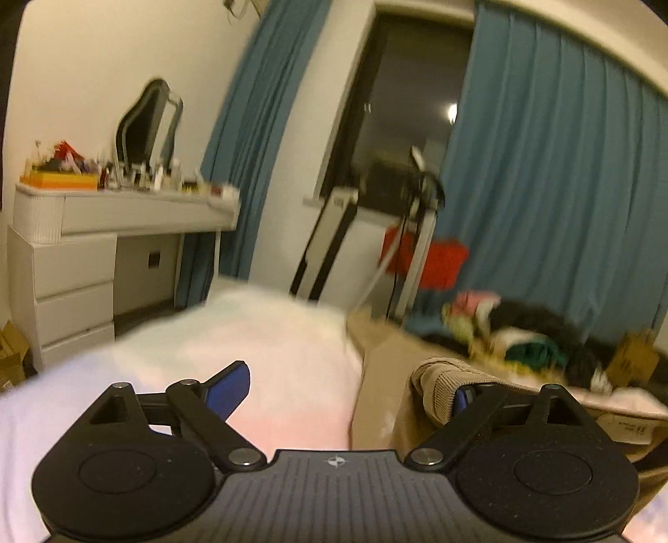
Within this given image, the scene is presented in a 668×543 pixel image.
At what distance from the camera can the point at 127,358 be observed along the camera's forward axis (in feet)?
1.053

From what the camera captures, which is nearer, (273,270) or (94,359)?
(94,359)

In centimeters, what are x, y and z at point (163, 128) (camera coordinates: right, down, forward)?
(-93.3, -86.9, 127.8)

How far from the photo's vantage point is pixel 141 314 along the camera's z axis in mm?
1590

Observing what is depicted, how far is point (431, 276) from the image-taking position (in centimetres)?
123.7

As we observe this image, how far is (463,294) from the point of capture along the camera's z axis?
1.361 meters

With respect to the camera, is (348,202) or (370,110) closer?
(348,202)

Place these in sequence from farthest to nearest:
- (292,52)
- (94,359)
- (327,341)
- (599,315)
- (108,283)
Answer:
1. (292,52)
2. (599,315)
3. (108,283)
4. (327,341)
5. (94,359)

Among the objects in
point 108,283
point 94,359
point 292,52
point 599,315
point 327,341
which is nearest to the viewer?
point 94,359

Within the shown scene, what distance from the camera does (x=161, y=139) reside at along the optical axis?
130.9 cm

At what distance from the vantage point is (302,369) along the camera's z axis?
0.435 metres

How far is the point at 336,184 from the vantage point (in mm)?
1819

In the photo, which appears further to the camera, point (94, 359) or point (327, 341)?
point (327, 341)

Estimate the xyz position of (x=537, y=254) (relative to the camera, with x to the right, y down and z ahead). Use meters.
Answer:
(1.050, -0.197, 1.370)

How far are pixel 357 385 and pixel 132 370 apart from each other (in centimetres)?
31.2

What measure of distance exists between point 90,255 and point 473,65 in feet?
6.502

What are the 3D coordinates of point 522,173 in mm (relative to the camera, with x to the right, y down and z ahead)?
(971, -619, 1326)

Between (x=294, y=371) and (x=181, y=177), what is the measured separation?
1525 millimetres

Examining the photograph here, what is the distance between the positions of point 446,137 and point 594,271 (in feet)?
3.746

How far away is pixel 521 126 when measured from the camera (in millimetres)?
1254

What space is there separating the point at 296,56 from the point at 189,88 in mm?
697

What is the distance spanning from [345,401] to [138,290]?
1646 millimetres

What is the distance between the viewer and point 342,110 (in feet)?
5.381
